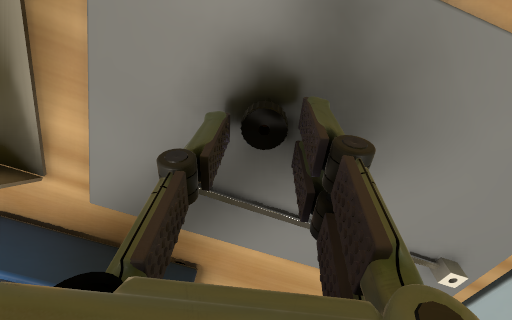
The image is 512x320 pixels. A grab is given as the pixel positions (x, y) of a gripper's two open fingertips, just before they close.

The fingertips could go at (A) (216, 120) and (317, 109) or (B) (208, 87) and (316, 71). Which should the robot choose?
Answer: A

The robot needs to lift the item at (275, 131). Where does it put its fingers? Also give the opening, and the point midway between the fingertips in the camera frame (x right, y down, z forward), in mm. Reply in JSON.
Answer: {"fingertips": [[227, 114], [305, 120]], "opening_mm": 49, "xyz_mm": [6, -27, 160]}

